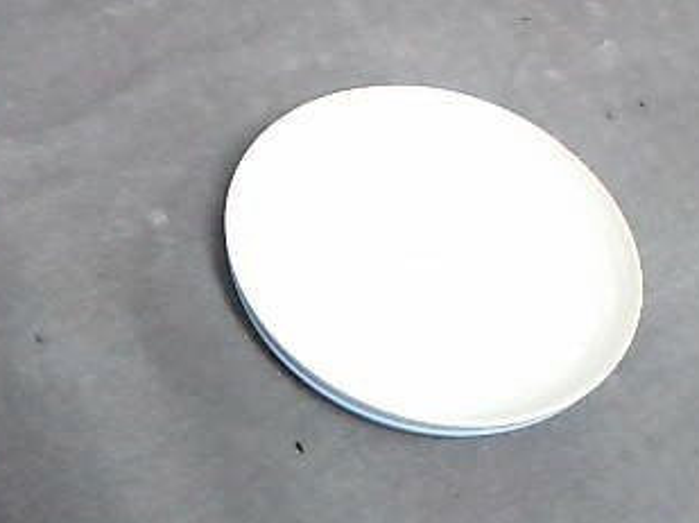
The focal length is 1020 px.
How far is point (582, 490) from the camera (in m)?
0.468
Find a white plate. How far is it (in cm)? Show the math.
Pixel: (433, 254)
Edge pixels: (227, 261), (641, 261)
Span in pixels = 641 − 227 = 414 px
Physical span ≈ 20.8 cm
Distance = focal length × physical span / span in pixels = 1020 × 20.8 / 414 = 51.2 cm
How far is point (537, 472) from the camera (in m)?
0.468
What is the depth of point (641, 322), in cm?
52.1
